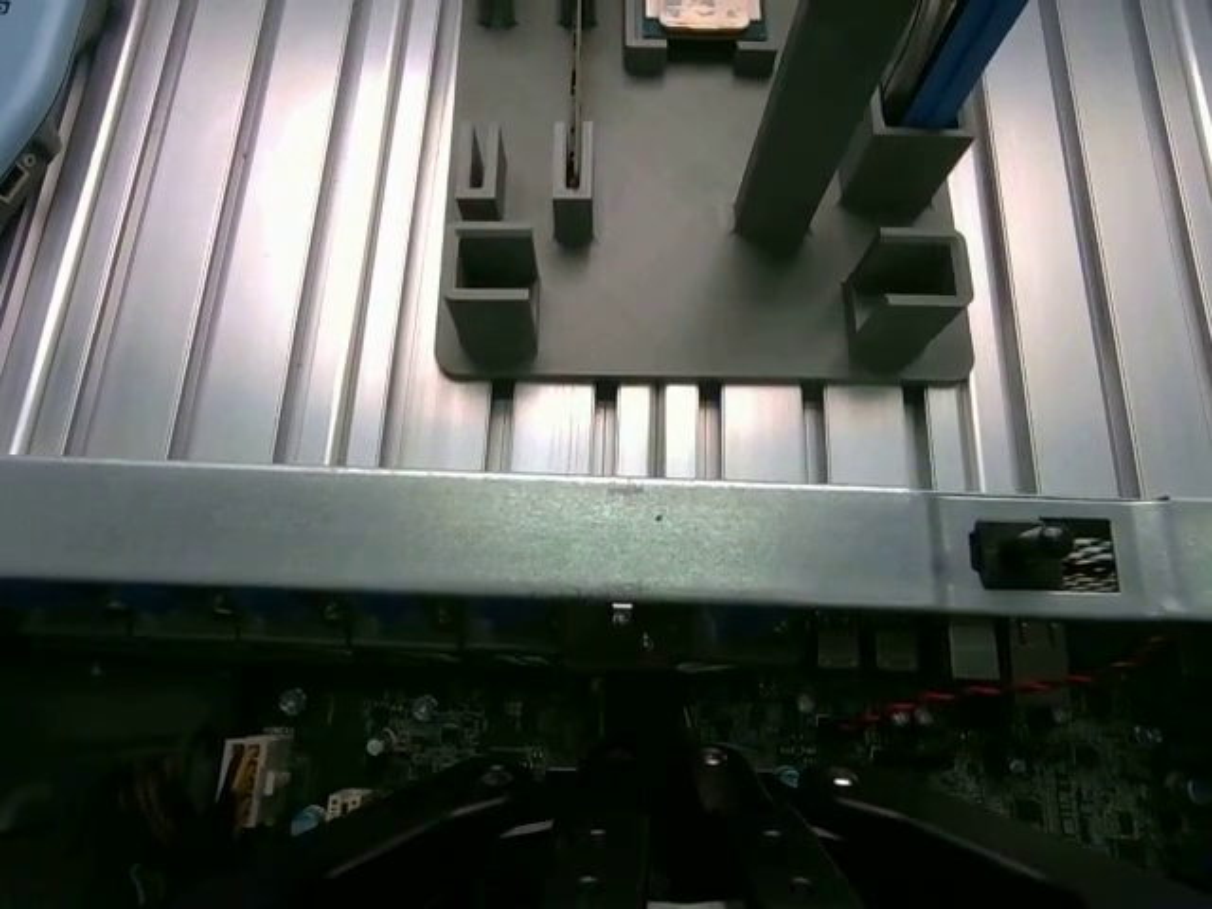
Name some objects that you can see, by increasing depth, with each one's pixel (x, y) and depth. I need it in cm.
- red wire: [930, 697], 20.1 cm
- white connector: [254, 771], 20.6 cm
- white connector: [343, 802], 21.6 cm
- green circuit board: [1082, 767], 23.1 cm
- open metal computer chassis: [218, 302], 29.9 cm

